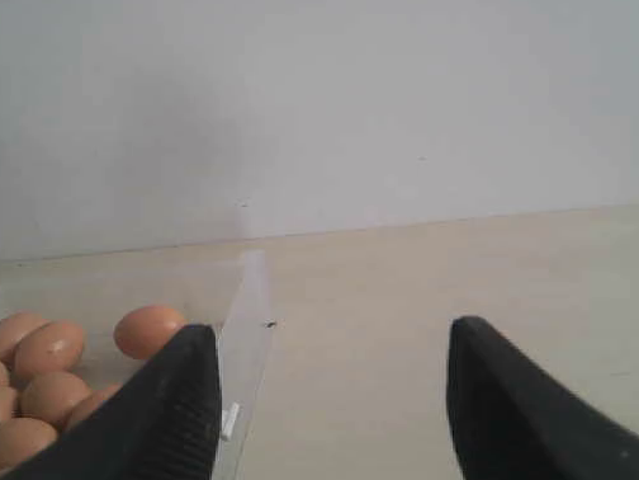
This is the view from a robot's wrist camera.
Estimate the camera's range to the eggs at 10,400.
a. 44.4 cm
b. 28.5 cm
a
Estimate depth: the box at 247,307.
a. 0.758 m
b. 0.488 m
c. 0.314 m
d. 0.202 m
b
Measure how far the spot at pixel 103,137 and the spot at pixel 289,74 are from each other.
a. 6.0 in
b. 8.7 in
b
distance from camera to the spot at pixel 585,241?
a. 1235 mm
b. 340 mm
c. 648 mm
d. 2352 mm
c
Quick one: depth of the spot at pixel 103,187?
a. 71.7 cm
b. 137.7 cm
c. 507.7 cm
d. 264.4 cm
a
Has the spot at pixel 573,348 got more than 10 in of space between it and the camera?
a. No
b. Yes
b
